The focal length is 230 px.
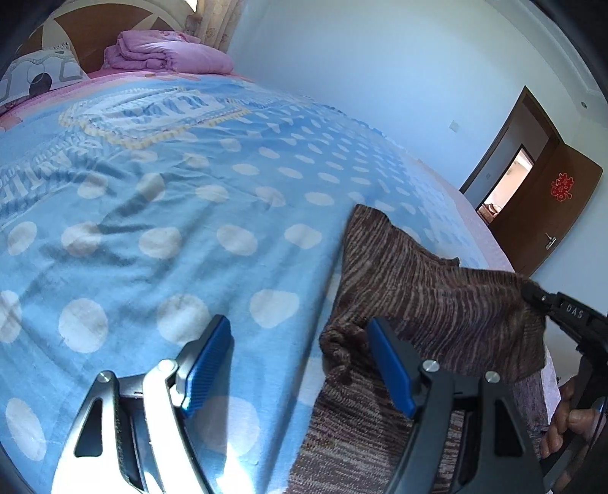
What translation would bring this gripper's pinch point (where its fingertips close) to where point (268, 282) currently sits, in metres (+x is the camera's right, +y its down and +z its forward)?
(-0.018, -0.021, 0.016)

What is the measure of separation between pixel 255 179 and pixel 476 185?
4333mm

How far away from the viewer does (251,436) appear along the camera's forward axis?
7.7 centimetres

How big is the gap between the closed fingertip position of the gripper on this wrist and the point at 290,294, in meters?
0.02

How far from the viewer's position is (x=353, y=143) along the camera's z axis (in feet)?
1.70

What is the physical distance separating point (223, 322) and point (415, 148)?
7.414 feet

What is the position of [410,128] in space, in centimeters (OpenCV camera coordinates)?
(101.1, -118.0, 166.9)

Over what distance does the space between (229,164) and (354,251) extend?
16.0 centimetres

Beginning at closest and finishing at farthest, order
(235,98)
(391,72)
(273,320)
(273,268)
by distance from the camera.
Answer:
(273,320) → (273,268) → (235,98) → (391,72)

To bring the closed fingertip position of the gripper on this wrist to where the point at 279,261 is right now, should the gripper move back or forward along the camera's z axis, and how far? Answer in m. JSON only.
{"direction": "forward", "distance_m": 0.032}

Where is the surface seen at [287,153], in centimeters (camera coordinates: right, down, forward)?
(-1.4, -15.3, 31.2)

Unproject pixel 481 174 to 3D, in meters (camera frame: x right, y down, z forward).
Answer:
(3.132, -1.456, 2.836)

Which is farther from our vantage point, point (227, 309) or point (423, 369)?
point (227, 309)

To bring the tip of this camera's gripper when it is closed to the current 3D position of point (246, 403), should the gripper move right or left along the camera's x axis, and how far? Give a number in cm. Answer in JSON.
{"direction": "left", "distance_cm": 2.3}

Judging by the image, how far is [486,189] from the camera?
115.96 inches

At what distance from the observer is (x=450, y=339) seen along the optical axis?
0.480ft

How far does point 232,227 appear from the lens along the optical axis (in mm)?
168

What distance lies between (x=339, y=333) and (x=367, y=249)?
0.10 meters

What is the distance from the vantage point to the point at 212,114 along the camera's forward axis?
1.029 feet

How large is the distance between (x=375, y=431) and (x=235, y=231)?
156mm

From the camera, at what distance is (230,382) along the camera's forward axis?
3.73 inches

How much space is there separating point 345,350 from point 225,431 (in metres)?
0.07

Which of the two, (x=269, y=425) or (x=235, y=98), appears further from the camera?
(x=235, y=98)

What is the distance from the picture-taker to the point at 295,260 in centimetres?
16.7

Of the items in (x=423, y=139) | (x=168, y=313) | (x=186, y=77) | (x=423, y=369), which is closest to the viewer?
(x=423, y=369)

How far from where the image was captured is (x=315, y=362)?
117 millimetres

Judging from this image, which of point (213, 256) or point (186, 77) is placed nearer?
point (213, 256)
